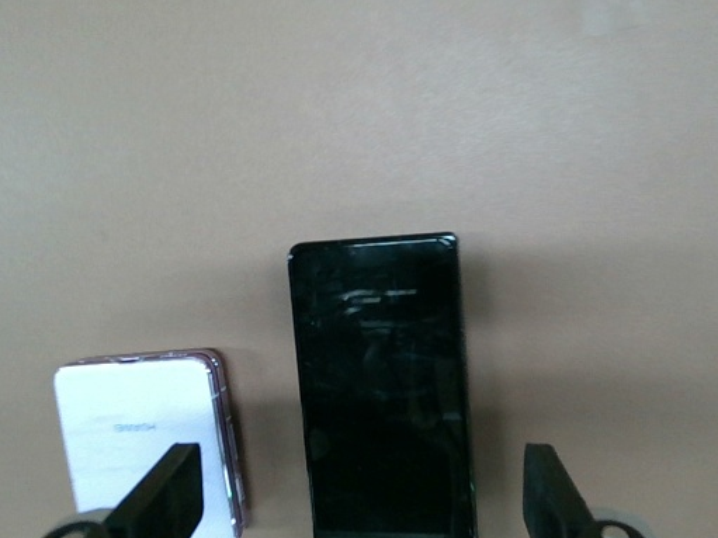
Need depth of the spot at 203,148 from the camera.
23.8 centimetres
Need depth of the pale pink-white phone @ 142,434 from the camera.
24.7 centimetres
Need depth of the long slim black phone @ 381,399 from the camera.
22.5 centimetres
